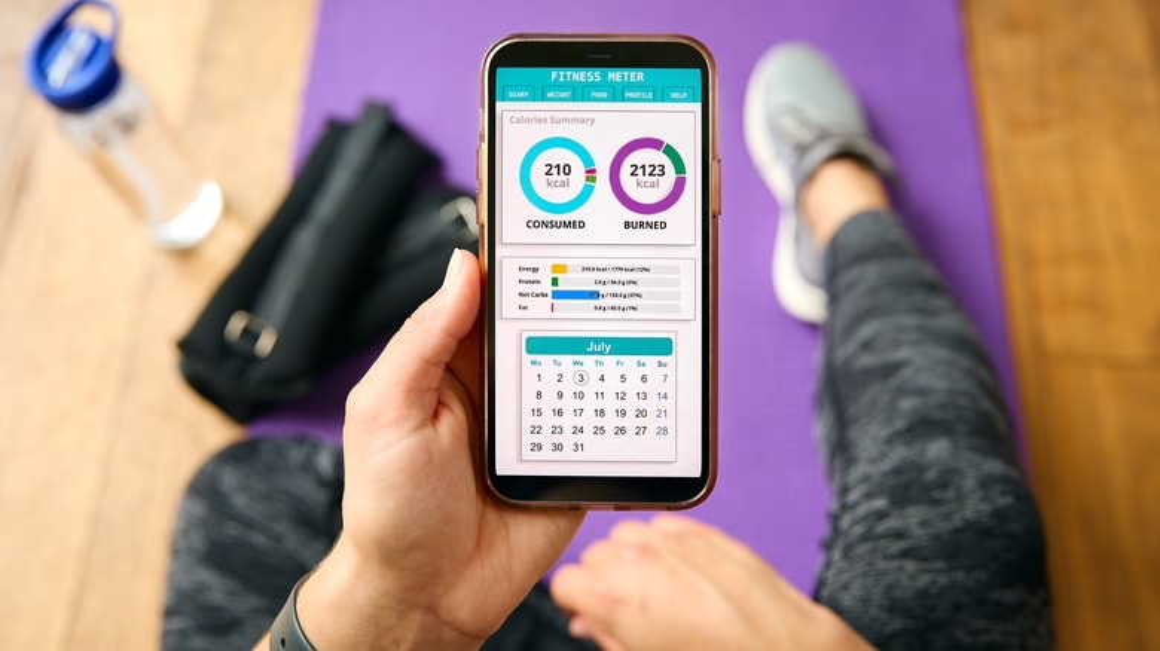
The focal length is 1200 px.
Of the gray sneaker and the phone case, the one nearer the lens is the phone case.
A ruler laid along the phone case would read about 18.3 centimeters.
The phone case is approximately 9.0 centimeters in width.
